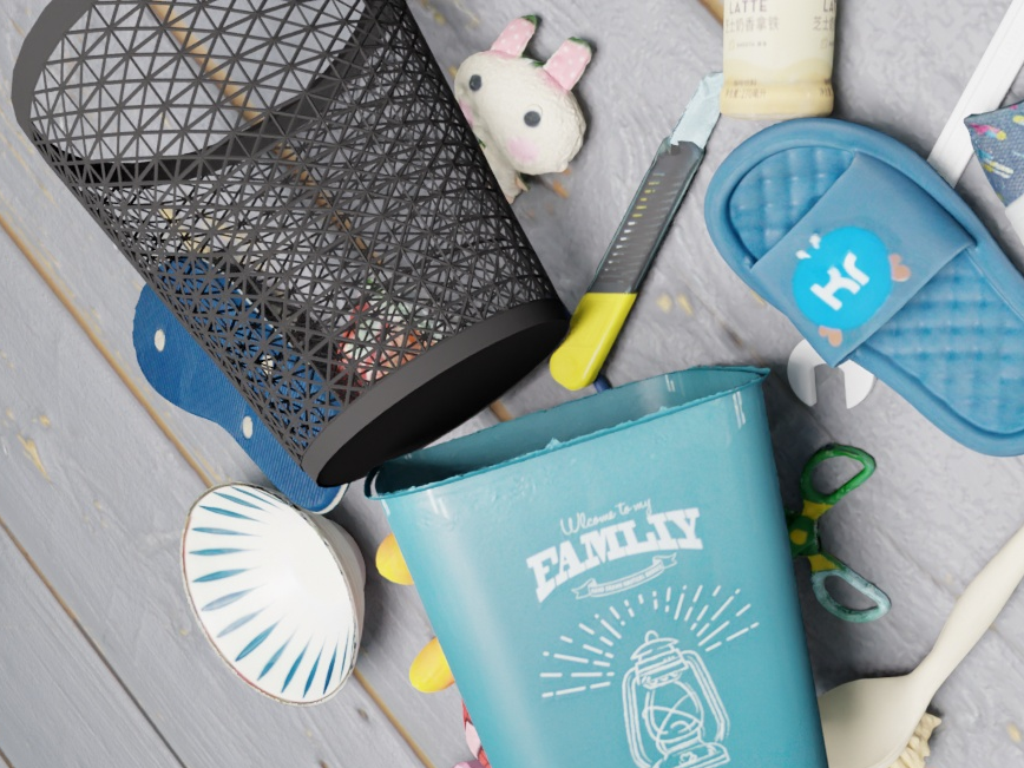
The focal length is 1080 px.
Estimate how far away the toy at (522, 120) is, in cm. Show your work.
Edge pixels: (502, 30), (570, 163)
True size parallel to the image plane ~ 8.6 cm
Size in pixels = sqrt((570 - 502)**2 + (163 - 30)**2) = 149 px
Depth = focal length * true size / size in pixels = 1080 * 8.6 / 149 = 62.3 cm
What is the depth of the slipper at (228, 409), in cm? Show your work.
Edge pixels: (134, 314), (328, 512)
True size parallel to the image plane ~ 19.9 cm
Size in pixels = sqrt((328 - 134)**2 + (512 - 314)**2) = 277 px
Depth = focal length * true size / size in pixels = 1080 * 19.9 / 277 = 77.6 cm
